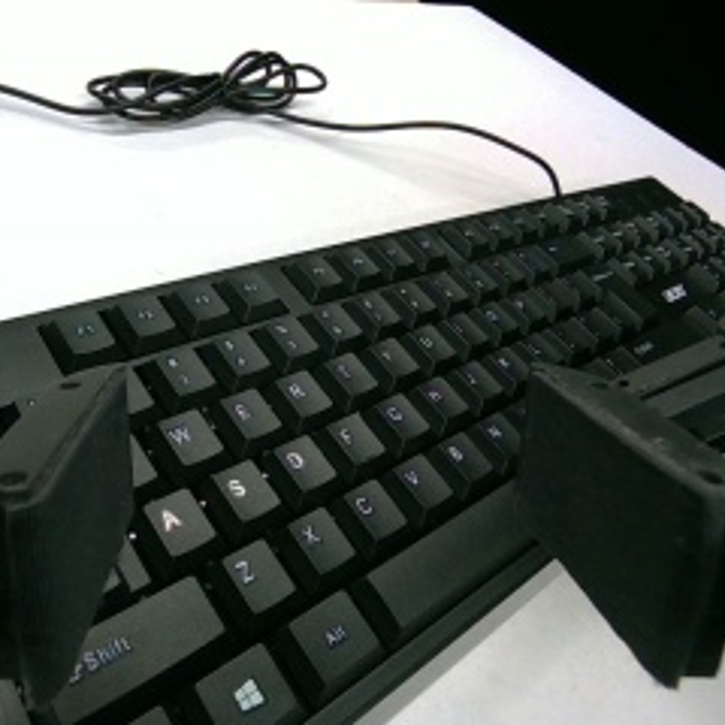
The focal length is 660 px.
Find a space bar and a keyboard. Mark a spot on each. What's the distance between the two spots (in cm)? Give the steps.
Space bar: at (409, 590), depth ≈ 15.7 cm
Keyboard: at (330, 542), depth ≈ 15.8 cm
Difference in the image plane ≈ 2.2 cm
Depth difference = 15.8 - 15.7 = 0.1 cm
Total distance = √(difference in the image plane² + depth difference²) = √(2.2² + 0.1²) = 2.2 cm
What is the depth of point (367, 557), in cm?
16.3
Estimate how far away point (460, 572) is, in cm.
16.5
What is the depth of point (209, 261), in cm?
25.0
